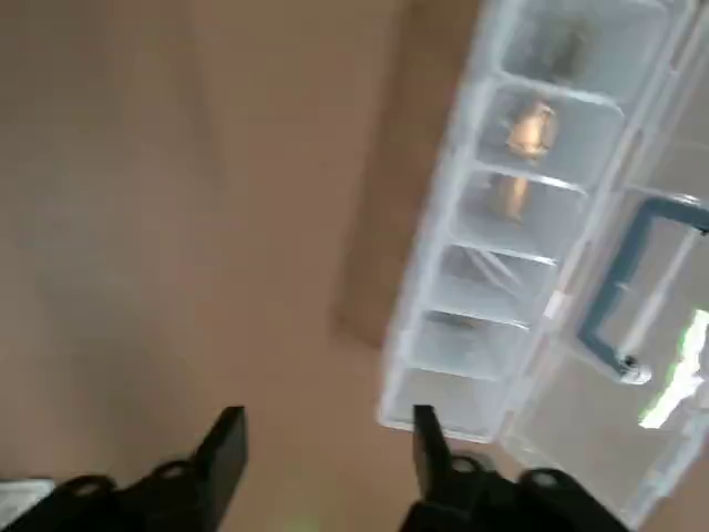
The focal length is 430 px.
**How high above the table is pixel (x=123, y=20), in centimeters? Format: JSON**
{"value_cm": 0.0}

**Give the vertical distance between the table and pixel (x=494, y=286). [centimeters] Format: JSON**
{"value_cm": 6.9}

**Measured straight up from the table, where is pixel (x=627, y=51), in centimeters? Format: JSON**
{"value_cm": 7.1}

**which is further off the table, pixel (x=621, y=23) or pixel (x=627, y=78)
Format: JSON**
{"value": "pixel (x=627, y=78)"}

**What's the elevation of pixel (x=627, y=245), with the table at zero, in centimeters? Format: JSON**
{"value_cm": 8.8}

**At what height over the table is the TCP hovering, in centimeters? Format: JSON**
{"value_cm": 27.3}

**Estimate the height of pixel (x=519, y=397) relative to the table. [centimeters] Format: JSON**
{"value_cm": 10.7}

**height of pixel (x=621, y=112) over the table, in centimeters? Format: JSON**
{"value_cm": 9.4}

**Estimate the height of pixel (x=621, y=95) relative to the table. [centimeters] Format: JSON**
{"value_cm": 8.6}

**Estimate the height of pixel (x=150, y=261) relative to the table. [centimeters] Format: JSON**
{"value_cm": 0.0}

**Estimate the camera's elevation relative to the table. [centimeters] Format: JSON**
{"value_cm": 39.2}

